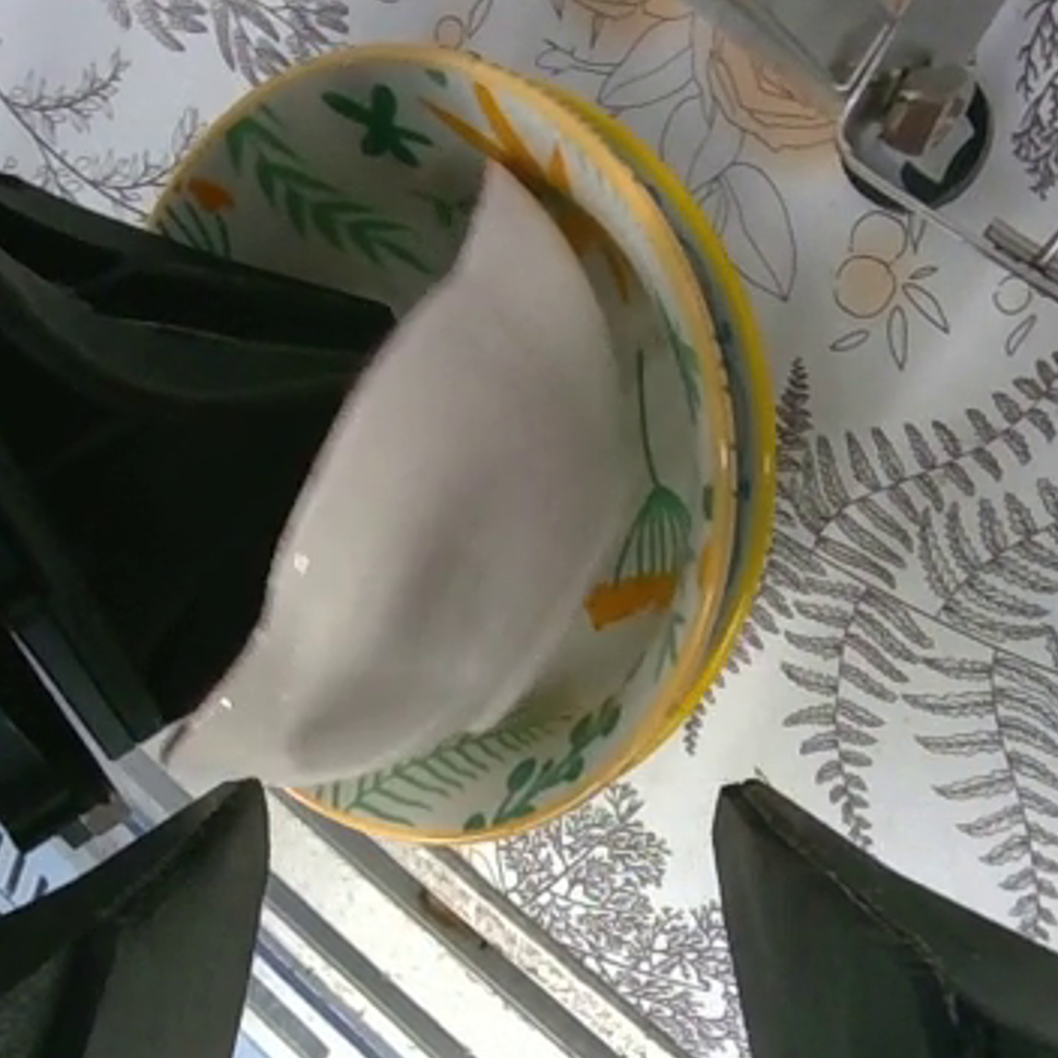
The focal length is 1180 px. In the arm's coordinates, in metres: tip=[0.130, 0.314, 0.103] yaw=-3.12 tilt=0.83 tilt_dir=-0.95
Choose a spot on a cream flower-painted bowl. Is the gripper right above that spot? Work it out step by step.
Cream flower-painted bowl: pixel (344, 169)
Going straight down, the gripper lands at: (594, 747)
Gap right in the image ≈ -0.053 m
Gap up in the image ≈ 0.086 m
Image right, in the arm's axes = (cos(yaw), sin(yaw)) = (cos(-3.12), sin(-3.12)) = (-1.000, -0.022)
Image up, in the arm's axes = (-sin(yaw), cos(yaw)) = (0.022, -1.000)
Move = gap right · image right + gap up · image up = -0.053 · (-1.000, -0.022) + 0.086 · (0.022, -1.000) = (0.055, -0.085) m
Goal = tip + move = (0.130, 0.314) + (0.055, -0.085) = (0.185, 0.229) m
Distance to move = √(0.055² + (-0.085)²) = 0.101 m
Lined up (within 0.02 m)? 0.101 ≥ 0.02, so no
